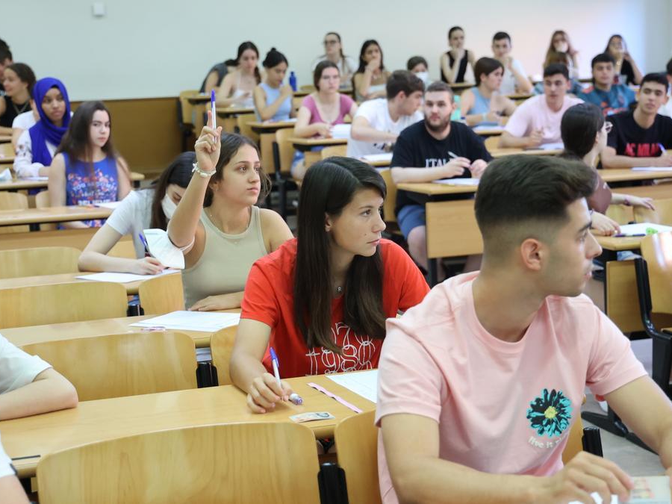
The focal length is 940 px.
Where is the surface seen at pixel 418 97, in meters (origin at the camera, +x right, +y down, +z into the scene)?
(0.53, -0.99, 5.99)

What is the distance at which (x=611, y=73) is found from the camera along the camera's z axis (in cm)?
821

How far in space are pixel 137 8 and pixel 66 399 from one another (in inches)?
363

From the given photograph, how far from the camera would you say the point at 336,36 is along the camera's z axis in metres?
10.5

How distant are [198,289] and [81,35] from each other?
8165 mm

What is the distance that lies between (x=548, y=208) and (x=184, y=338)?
1145 millimetres

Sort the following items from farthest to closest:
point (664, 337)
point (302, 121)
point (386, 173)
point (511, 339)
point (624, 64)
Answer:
point (624, 64) > point (302, 121) > point (386, 173) > point (664, 337) > point (511, 339)

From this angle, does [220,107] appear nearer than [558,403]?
No

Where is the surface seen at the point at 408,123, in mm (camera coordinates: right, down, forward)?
(475, -846, 6181)

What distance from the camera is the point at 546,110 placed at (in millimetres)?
6207

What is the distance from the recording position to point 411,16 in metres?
11.8

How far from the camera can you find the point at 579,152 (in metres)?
3.90

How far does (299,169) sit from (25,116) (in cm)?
190

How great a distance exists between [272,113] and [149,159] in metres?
2.80

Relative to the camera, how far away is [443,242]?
4.89 meters

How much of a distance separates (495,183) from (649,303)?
203cm

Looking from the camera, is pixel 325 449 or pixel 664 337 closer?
pixel 325 449

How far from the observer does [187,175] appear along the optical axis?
3.23 m

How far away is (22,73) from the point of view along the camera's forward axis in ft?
23.1

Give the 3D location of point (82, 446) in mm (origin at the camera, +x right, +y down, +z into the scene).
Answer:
(-410, 315, 1520)

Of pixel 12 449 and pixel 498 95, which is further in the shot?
pixel 498 95

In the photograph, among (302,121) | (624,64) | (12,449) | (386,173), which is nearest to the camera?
(12,449)

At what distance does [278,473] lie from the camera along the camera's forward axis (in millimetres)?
1623
